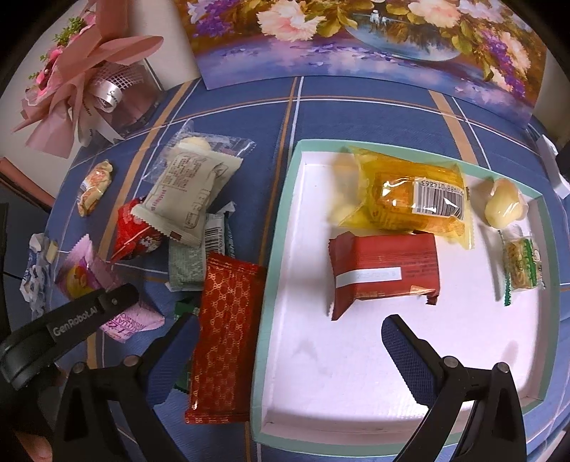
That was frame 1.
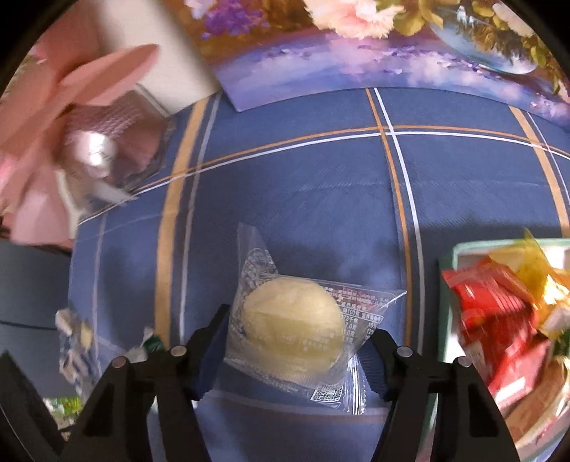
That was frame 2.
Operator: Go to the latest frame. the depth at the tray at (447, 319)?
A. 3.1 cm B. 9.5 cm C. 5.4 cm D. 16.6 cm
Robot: B
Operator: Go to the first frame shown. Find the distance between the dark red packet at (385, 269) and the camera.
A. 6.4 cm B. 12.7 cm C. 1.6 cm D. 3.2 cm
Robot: B
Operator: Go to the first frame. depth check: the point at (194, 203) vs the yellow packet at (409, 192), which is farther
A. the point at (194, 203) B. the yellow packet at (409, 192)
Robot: A
